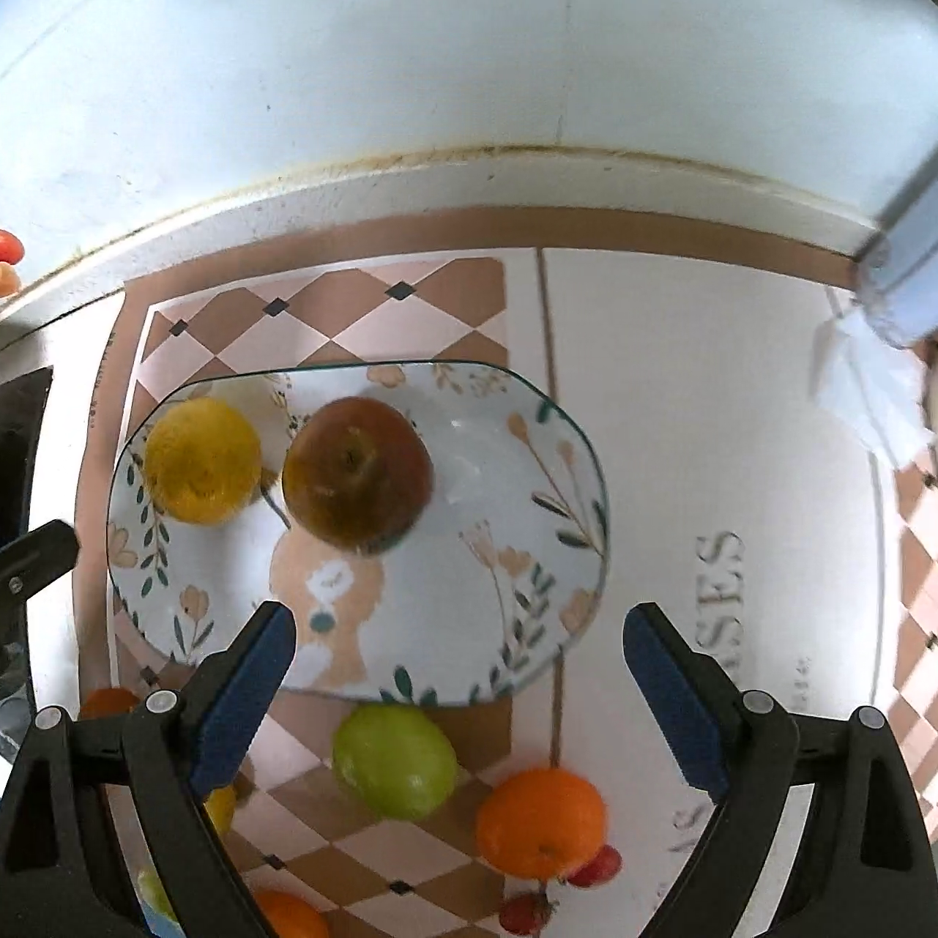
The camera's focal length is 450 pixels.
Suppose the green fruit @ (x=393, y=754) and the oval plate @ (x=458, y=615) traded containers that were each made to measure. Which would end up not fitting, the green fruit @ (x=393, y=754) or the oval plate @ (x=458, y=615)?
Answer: The oval plate.
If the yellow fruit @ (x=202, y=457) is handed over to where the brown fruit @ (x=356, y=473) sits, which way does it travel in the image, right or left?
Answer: Right.
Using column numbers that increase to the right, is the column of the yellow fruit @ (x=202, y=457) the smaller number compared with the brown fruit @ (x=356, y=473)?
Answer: Yes.
